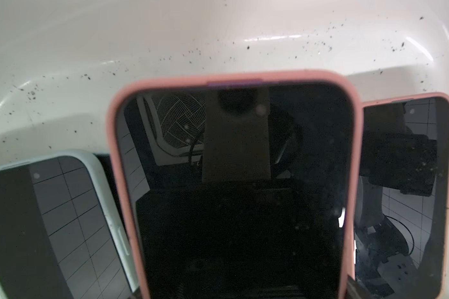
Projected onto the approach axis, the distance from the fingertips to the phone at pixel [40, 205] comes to 3.4 cm.
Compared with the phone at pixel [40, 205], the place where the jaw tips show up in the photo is lower.
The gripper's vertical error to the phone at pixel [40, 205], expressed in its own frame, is 1.3 cm up.
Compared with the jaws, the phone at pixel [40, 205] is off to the left.
